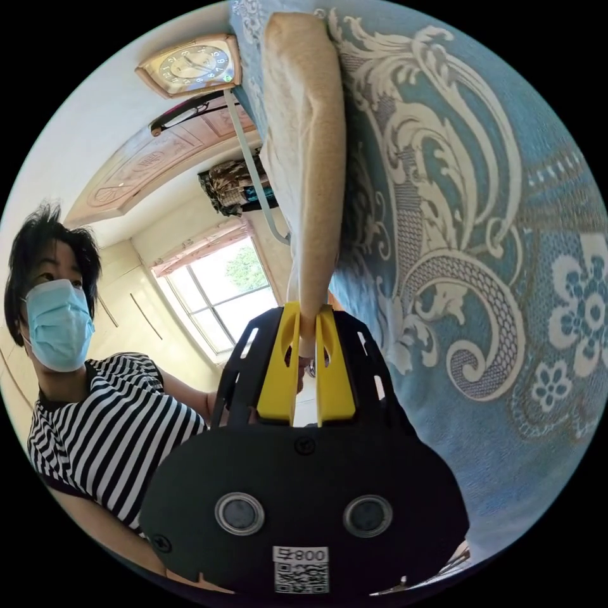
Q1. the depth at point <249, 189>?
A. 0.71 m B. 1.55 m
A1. B. 1.55 m

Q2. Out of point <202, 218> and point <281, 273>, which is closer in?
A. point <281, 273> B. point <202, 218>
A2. B. point <202, 218>

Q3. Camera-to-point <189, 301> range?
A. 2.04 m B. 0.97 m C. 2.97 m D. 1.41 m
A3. C. 2.97 m

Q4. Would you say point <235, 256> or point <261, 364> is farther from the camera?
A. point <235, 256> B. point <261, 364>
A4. A. point <235, 256>

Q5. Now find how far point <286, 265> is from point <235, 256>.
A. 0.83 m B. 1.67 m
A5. A. 0.83 m

